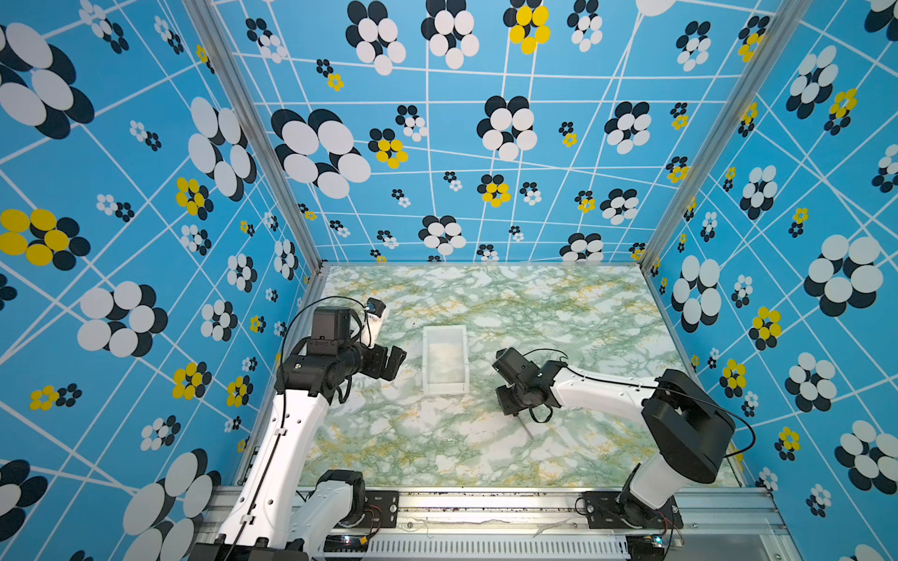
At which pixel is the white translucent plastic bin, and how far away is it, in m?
(446, 361), 0.982 m
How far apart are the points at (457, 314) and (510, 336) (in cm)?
18.1
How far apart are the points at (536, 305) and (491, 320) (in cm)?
15.7
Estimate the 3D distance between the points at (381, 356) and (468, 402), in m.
0.35
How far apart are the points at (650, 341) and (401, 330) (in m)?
0.74
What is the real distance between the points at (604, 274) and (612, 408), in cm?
74.5
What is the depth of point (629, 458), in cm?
81.9
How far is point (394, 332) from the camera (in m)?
1.05
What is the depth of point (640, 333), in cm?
104.2
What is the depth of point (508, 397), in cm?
80.6
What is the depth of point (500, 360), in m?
0.73
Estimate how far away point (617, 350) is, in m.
1.00
